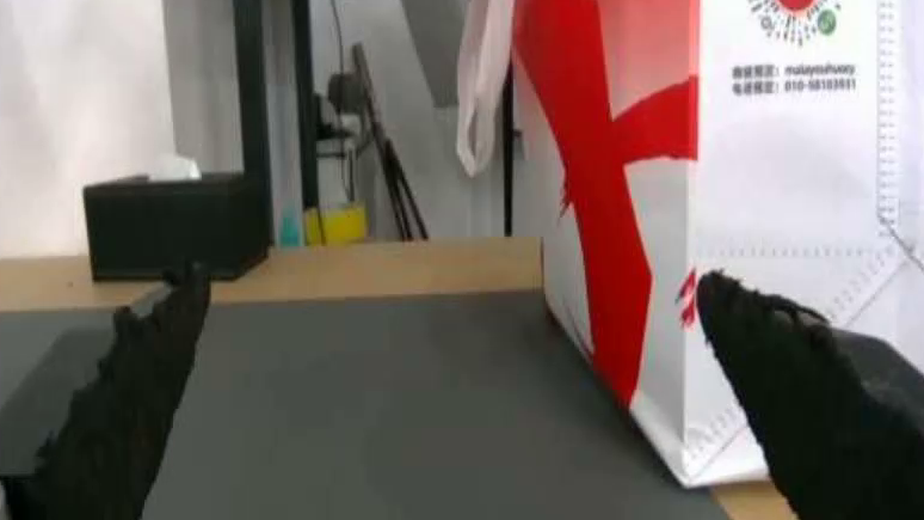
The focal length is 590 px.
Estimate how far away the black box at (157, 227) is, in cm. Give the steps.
Physical size ~ 22.2 cm
Edge pixels: (87, 228), (268, 226)
Apparent size = sqrt((268 - 87)**2 + (228 - 226)**2) = 181 px
Depth = focal length * physical size / apparent size = 590 * 22.2 / 181 = 72.4 cm
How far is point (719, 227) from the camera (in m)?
0.286
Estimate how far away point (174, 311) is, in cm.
10.7
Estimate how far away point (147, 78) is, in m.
0.862
